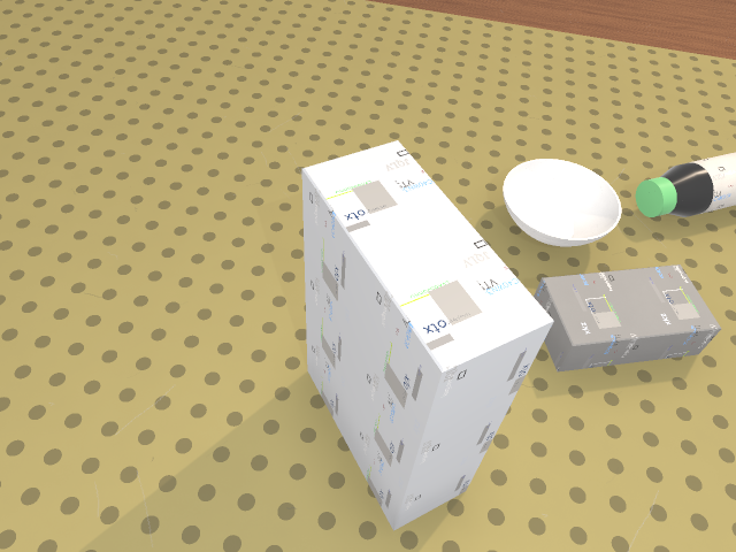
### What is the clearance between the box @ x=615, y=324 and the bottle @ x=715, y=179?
2.5 inches.

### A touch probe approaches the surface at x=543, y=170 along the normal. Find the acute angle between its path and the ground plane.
29°.

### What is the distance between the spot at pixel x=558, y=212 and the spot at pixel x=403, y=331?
12.5 inches.

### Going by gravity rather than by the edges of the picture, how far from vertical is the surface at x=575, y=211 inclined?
49°.

